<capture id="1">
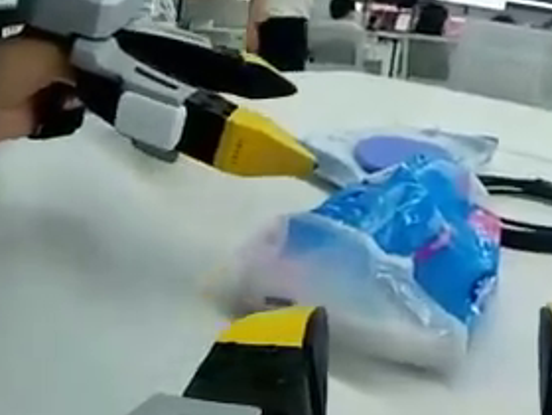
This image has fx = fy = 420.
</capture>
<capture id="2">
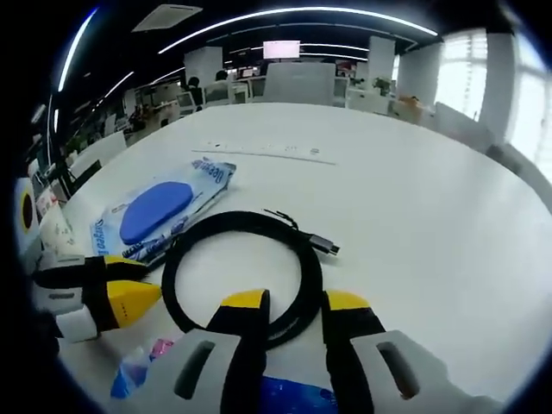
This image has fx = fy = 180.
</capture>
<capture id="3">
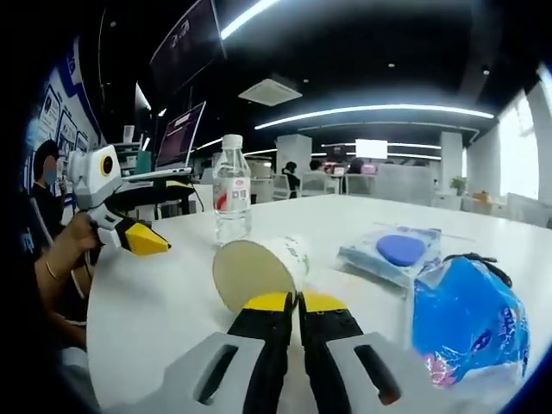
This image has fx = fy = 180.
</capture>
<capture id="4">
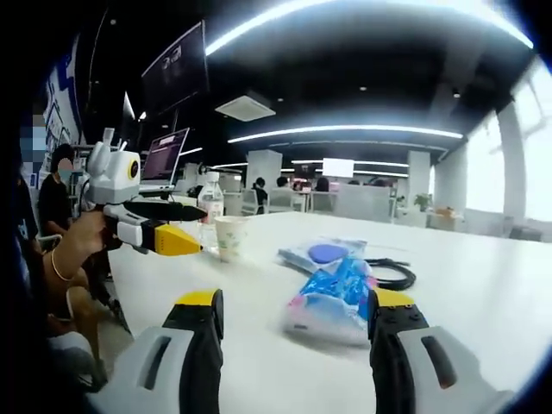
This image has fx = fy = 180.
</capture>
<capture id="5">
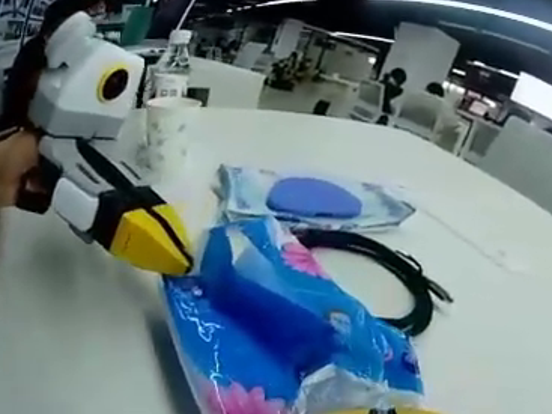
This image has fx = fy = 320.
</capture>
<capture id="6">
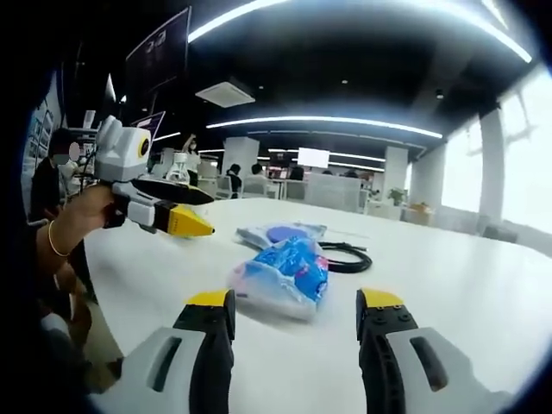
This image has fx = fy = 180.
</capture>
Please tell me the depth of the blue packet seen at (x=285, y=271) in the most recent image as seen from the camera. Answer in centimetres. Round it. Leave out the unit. 17
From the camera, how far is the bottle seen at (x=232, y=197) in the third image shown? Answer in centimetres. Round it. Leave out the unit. 25
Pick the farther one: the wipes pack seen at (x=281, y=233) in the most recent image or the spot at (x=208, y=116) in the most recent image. spot at (x=208, y=116) in the most recent image
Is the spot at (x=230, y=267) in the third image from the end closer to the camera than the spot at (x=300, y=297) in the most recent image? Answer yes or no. No
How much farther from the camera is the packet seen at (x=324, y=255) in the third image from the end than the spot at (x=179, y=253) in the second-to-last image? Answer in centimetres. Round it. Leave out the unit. 19
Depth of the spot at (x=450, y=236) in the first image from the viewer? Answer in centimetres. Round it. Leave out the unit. 16
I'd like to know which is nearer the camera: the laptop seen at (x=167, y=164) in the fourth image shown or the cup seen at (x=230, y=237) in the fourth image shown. cup
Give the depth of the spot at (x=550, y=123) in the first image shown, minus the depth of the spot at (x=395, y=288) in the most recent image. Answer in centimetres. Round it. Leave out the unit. 46
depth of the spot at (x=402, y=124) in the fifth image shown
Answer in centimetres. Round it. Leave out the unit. 294
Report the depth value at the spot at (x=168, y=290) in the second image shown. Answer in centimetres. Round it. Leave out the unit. 11
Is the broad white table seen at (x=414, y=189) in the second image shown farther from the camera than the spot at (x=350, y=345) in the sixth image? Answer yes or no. Yes
